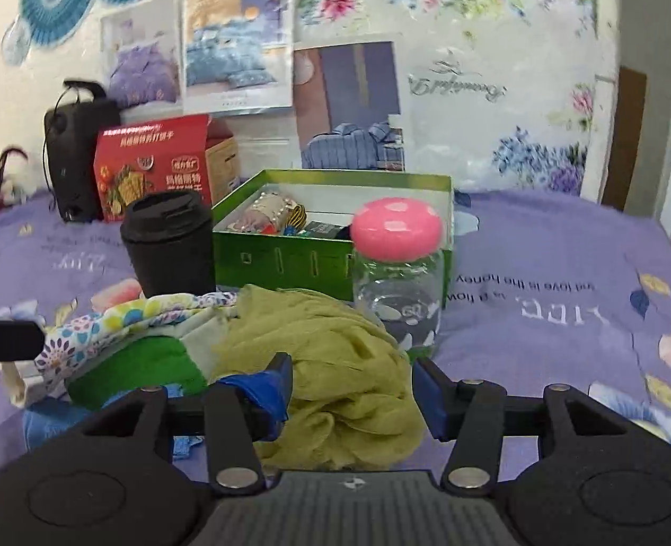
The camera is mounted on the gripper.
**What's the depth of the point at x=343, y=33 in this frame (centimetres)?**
52.8 centimetres

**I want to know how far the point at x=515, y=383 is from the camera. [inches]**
11.0 inches

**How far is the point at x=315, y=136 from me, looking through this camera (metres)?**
0.626 metres

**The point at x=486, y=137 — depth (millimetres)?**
555 millimetres

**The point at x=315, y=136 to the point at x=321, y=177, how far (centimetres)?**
10.8 centimetres

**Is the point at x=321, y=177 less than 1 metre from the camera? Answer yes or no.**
yes

